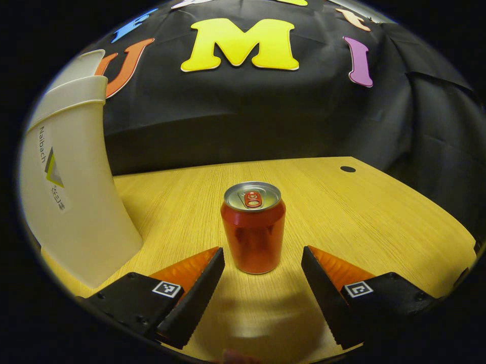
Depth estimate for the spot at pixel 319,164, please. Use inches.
Estimated at 18.1 in.
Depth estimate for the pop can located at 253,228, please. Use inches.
Estimated at 4.9 in.
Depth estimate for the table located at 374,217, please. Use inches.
Estimated at 8.4 in.
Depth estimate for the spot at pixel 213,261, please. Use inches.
Estimated at 4.7 in.
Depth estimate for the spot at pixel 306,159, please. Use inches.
Estimated at 19.9 in.
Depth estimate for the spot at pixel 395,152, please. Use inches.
Estimated at 19.6 in.
